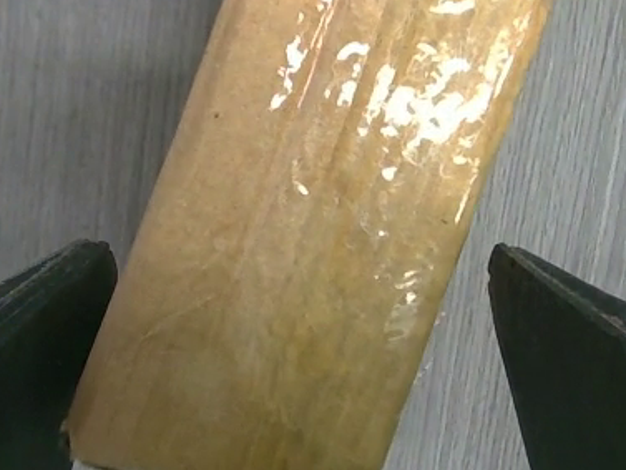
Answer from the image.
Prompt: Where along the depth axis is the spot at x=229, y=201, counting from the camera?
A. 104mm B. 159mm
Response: A. 104mm

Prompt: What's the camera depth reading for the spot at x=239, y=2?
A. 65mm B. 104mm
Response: B. 104mm

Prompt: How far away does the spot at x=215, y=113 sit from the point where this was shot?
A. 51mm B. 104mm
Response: B. 104mm

